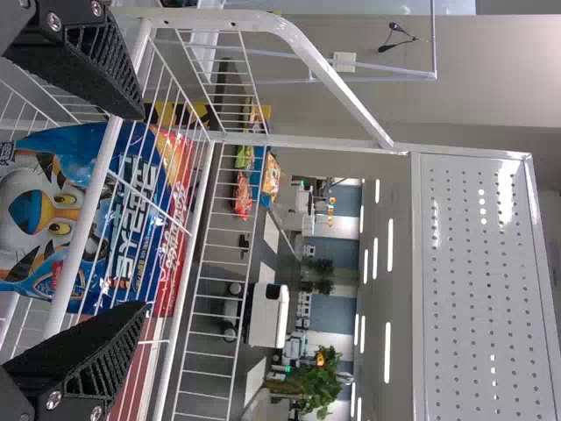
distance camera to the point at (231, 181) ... 53 in
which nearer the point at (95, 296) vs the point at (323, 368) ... The point at (95, 296)
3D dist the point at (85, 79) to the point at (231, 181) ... 48 in
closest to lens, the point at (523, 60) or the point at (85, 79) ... The point at (85, 79)
